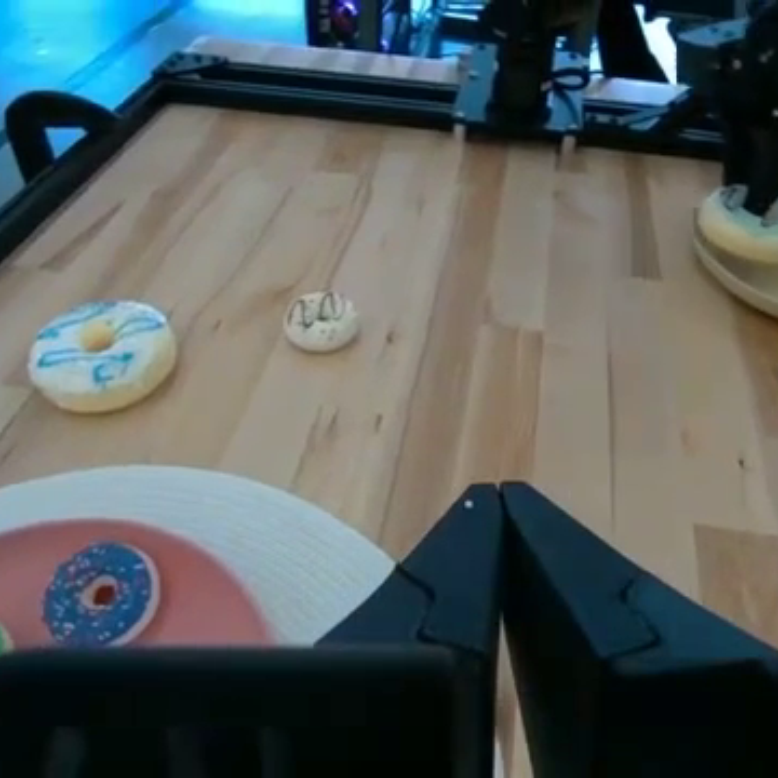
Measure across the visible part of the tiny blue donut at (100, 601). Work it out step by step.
Real span: about 5.0 cm
Opposite edges: (44, 595), (158, 595)
Span in pixels = 158 - 44 = 114 px
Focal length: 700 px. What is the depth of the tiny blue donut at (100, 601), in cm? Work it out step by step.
Depth = focal length * real span / span in pixels = 700 * 5.0 / 114 = 30.7 cm
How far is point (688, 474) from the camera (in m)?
0.402
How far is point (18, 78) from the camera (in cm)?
313.7
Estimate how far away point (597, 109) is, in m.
0.720
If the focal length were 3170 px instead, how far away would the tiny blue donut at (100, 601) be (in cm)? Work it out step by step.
Depth = focal length * real span / span in pixels = 3170 * 5.0 / 114 = 139.0 cm
